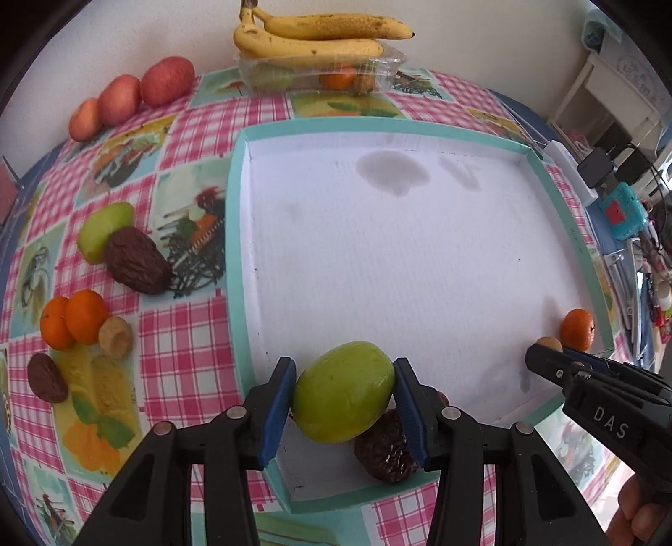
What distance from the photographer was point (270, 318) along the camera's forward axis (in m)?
0.14

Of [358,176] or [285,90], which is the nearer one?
[358,176]

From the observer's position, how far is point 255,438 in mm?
69

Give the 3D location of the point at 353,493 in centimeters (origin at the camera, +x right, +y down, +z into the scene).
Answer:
(0.6, 9.6, 9.8)

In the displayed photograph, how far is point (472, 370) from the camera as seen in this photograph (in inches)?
5.52

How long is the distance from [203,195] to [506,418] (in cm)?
26.7

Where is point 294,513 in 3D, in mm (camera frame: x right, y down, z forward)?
(-20, 95, 81)

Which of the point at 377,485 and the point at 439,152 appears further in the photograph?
the point at 439,152

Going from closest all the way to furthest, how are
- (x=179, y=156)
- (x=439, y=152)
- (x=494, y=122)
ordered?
(x=179, y=156) < (x=439, y=152) < (x=494, y=122)

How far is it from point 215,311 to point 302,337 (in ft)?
0.18

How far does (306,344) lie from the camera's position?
0.441ft

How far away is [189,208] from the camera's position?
0.519 ft

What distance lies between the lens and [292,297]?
0.14 meters

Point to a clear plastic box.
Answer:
(318,71)

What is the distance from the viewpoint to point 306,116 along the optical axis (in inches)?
7.75

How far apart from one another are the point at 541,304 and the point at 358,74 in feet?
0.95

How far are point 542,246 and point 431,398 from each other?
0.20m

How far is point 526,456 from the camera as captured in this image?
0.05 meters

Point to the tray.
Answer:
[237, 251]

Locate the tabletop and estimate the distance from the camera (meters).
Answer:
(189, 336), 0.131 meters
